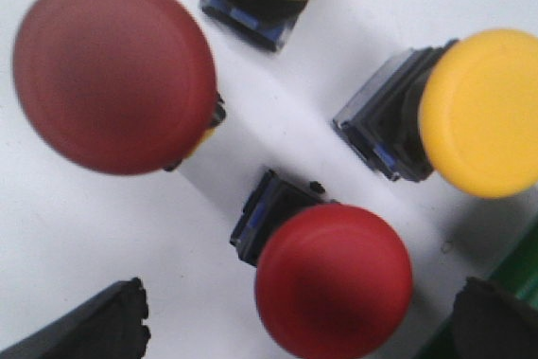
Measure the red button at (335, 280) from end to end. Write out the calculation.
True size ≈ 3.7 cm
Opposite edges: (276, 340), (390, 226)
Size in the image = √((390 − 276)² + (340 − 226)²) = 161 px
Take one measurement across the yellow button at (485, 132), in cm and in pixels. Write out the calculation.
True size ≈ 3.8 cm
Opposite edges: (458, 187), (534, 37)
Size in the image = √((534 − 458)² + (187 − 37)²) = 168 px
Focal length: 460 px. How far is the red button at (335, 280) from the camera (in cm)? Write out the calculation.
Distance from the camera = focal length × true size ÷ size in the image = 460 × 3.7 ÷ 161 = 10.6 cm
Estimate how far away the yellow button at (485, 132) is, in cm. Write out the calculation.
Distance from the camera = focal length × true size ÷ size in the image = 460 × 3.8 ÷ 168 = 10.4 cm
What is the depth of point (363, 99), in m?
0.159
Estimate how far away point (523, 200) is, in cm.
19.9
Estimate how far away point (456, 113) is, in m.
0.106
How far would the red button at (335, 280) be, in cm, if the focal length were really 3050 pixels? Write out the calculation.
Distance from the camera = focal length × true size ÷ size in the image = 3050 × 3.7 ÷ 161 = 70.1 cm
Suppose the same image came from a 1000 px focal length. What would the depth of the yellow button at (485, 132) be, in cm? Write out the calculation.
Distance from the camera = focal length × true size ÷ size in the image = 1000 × 3.8 ÷ 168 = 22.6 cm
